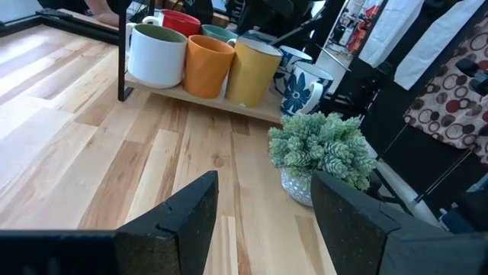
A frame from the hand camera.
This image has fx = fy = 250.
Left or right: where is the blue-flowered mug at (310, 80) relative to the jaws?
right
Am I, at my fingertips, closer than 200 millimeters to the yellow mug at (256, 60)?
No.
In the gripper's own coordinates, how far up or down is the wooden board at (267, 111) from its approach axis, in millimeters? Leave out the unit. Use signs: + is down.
69
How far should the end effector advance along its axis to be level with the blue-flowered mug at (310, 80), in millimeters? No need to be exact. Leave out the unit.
386
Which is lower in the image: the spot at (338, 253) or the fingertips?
The spot at (338, 253).
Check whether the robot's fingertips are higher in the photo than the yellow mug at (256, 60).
No.
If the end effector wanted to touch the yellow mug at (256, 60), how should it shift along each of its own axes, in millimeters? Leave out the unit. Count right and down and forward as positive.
[8, -37, 371]
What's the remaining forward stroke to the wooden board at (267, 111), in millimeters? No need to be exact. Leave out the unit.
421
